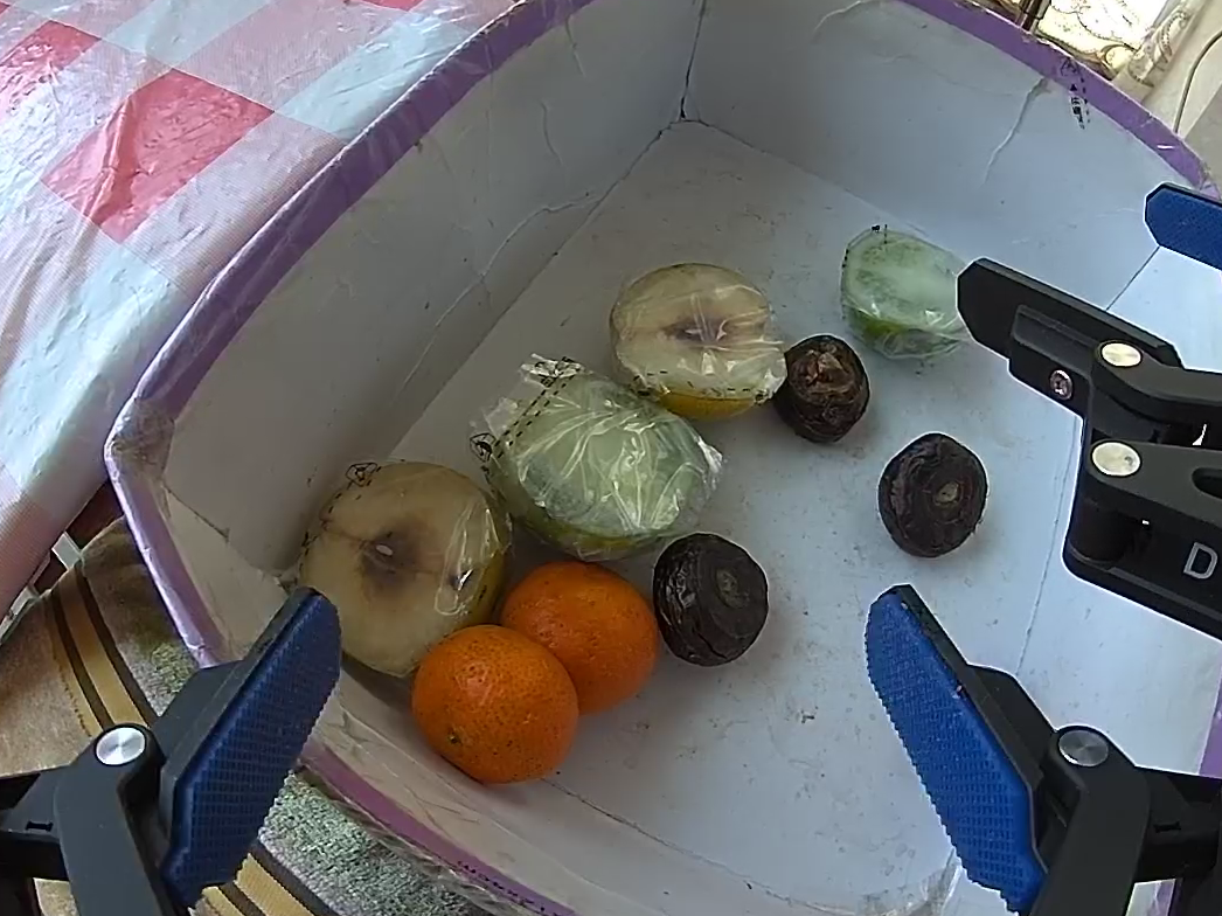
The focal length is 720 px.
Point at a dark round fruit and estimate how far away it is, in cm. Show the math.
Pixel: (708, 589)
Edge pixels: (709, 534), (709, 665)
Span in pixels = 665 − 534 = 131 px
Physical span ≈ 3.9 cm
Distance from the camera = focal length × physical span ÷ span in pixels = 720 × 3.9 ÷ 131 = 21.4 cm
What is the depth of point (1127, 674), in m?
0.214
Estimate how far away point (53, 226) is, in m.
0.146
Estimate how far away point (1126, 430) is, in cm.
9.0
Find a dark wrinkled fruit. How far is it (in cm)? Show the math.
Pixel: (819, 398)
Edge pixels: (786, 352), (855, 422)
Span in pixels = √((855 − 786)² + (422 − 352)²) = 98 px
Physical span ≈ 3.6 cm
Distance from the camera = focal length × physical span ÷ span in pixels = 720 × 3.6 ÷ 98 = 26.4 cm
